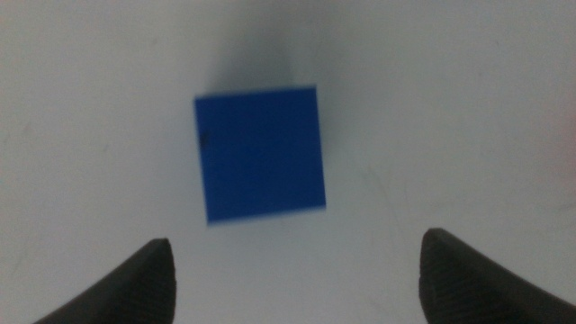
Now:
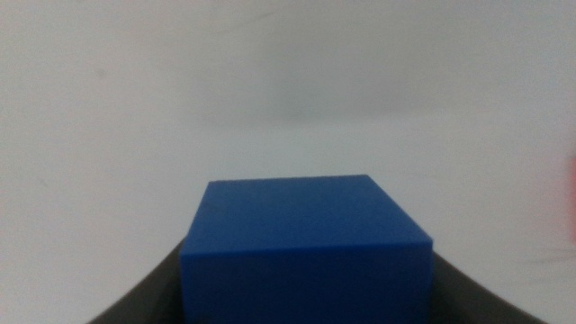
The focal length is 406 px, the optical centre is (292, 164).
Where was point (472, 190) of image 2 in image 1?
[514, 143]
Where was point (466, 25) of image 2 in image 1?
out of view
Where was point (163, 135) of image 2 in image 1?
hidden
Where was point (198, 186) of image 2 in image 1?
hidden
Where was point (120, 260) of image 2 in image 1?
[191, 232]
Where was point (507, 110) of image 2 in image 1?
[539, 66]
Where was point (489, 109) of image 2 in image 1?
[522, 66]
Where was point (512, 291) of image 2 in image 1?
[557, 237]
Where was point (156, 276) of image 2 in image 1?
on the gripper
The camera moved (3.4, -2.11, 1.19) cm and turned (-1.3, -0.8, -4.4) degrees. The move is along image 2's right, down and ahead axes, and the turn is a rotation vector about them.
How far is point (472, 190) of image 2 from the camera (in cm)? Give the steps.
In image 1: (514, 143)
Lens distortion: small
Without the rotation = (514, 143) rotated by (1.3, 0.8, 4.4) degrees = (523, 151)
Shift in x = 523 − 472 = 51 px
Pixels from centre = 523 − 292 = 231 px
Depth = (focal length × move right − pixels from centre × move ahead) ÷ shift = (406 × 3.4 − 231 × 1.19) ÷ 51 = (1380.4 − 274.89) ÷ 51 = 1105.51 ÷ 51 = 21.7 cm
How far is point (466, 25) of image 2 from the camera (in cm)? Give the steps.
In image 1: out of view, so can't triangulate
Estimated depth ≈ 21.3 cm
